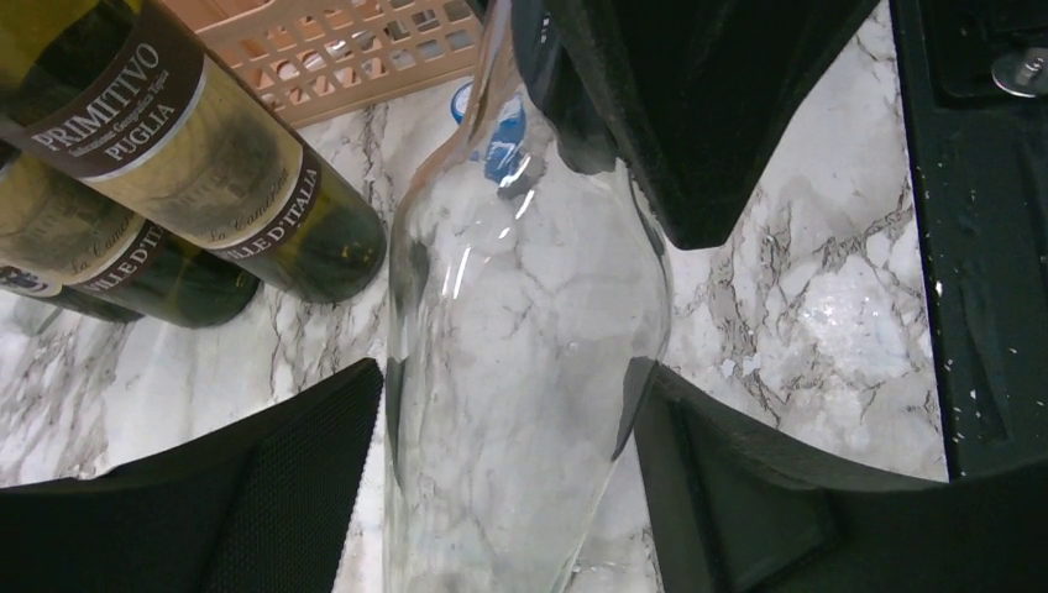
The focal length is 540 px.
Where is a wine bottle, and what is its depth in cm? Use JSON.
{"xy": [125, 105], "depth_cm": 18.1}
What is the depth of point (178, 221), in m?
0.229
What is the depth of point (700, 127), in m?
0.080
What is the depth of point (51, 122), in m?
0.174
